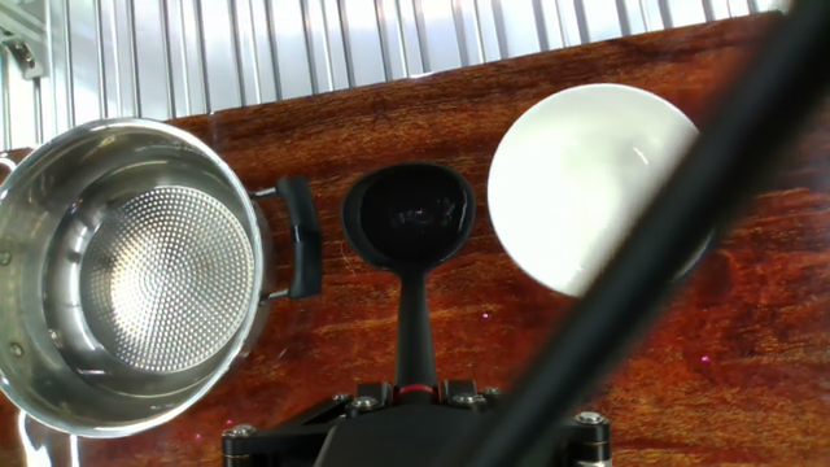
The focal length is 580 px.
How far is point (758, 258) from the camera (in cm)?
54.2
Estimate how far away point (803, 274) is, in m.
0.535
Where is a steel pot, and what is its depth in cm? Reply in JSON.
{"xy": [136, 257], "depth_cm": 61.1}
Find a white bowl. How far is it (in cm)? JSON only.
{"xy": [589, 153], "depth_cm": 55.9}
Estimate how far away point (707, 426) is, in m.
0.531
